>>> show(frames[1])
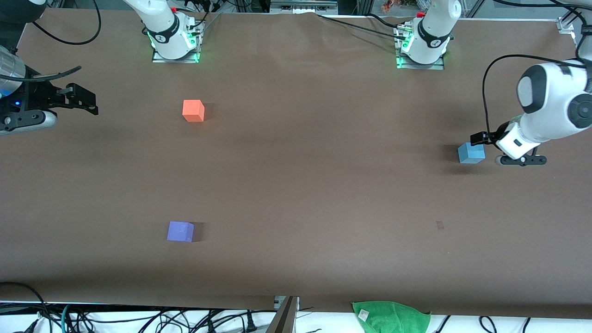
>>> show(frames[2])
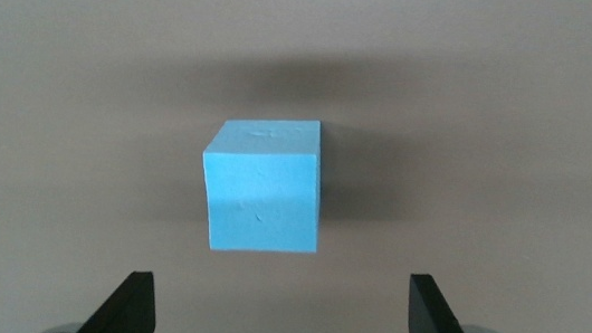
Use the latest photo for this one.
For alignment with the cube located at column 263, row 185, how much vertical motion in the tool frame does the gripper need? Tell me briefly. Looks like 0.9 in up.
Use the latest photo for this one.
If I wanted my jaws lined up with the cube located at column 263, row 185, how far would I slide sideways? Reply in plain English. 0.5 in left to line up with the cube located at column 263, row 185.
